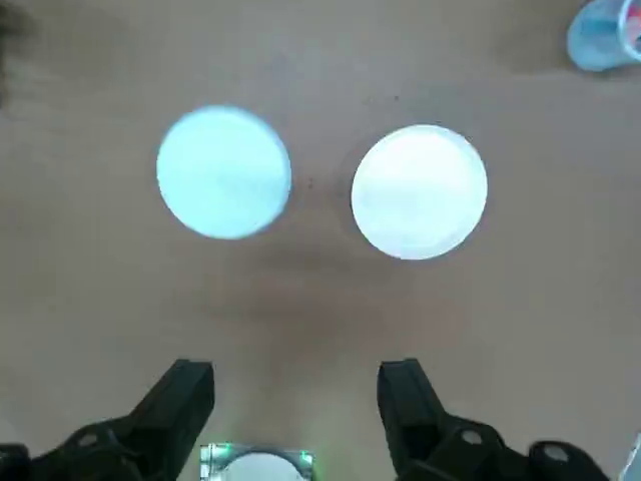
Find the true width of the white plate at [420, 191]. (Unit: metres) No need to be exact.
I'd put it at 0.18 m.
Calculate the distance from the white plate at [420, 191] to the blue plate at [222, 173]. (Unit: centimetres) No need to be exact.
Somewhere around 27 cm.
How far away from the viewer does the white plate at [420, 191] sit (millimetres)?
537 mm, roughly.
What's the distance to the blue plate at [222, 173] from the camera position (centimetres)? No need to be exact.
Roughly 51 cm from the viewpoint.
